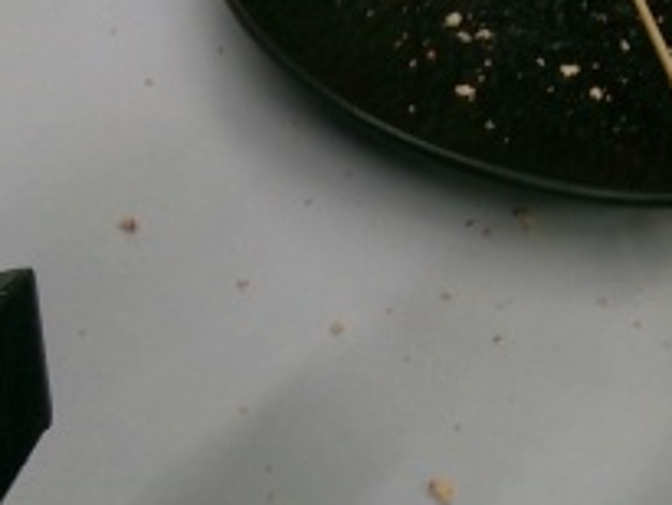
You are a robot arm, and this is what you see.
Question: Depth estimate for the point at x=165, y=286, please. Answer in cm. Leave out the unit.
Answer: 16.3

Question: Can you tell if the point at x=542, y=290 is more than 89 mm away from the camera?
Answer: Yes

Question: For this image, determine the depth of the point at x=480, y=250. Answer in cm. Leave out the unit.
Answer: 17.5

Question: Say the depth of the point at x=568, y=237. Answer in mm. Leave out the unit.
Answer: 179

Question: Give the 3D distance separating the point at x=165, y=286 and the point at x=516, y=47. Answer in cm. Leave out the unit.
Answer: 11.6

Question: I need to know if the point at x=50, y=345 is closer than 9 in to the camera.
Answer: Yes

